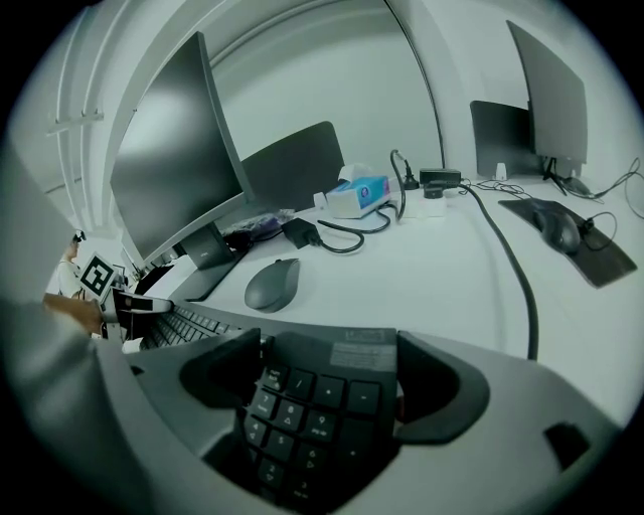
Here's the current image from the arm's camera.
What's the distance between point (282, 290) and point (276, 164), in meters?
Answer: About 0.441 meters.
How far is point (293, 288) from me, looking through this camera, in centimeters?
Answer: That's 18.2 centimeters.
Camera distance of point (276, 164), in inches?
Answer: 17.0 inches, roughly.
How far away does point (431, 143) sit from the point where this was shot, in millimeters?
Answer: It's about 507 millimeters away.
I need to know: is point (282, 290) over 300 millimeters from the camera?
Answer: no
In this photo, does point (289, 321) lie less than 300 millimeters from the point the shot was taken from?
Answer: yes
